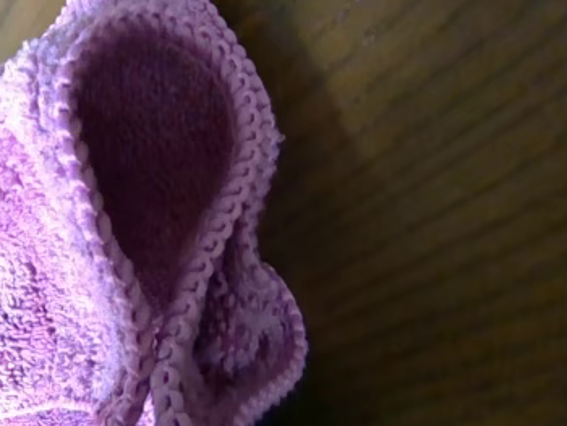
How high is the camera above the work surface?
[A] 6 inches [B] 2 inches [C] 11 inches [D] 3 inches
[D] 3 inches
